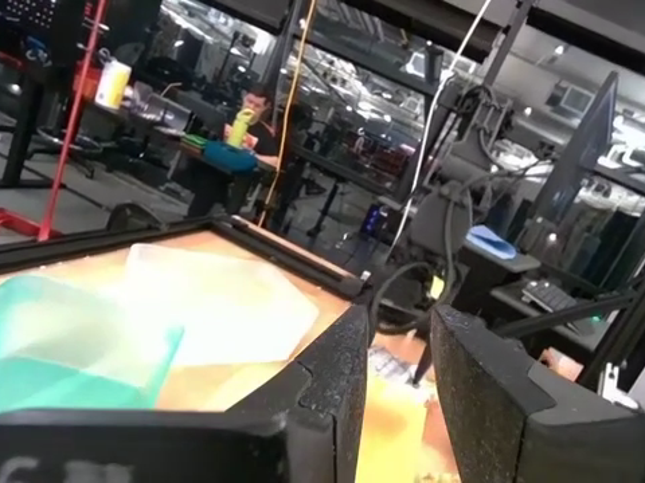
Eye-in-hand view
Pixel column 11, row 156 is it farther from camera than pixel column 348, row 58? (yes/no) No.
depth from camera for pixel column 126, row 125 It's roughly 7.0ft from the lens.
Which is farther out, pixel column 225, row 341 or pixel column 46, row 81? That's pixel column 46, row 81.
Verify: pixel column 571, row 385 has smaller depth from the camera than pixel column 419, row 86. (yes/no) Yes.
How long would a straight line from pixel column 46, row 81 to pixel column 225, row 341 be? It's about 7.2ft.
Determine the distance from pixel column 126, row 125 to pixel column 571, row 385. 7.7ft
